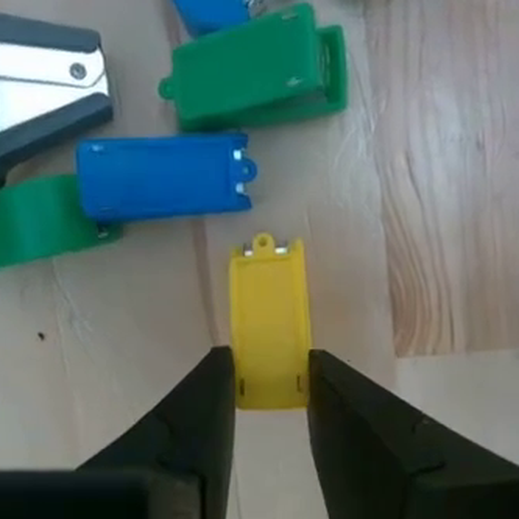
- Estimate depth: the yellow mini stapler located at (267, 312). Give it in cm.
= 11
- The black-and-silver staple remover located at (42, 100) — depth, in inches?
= 5
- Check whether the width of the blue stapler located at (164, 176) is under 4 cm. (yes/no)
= Yes
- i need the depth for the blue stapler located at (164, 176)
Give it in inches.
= 4
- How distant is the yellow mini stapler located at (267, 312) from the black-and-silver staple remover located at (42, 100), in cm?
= 7
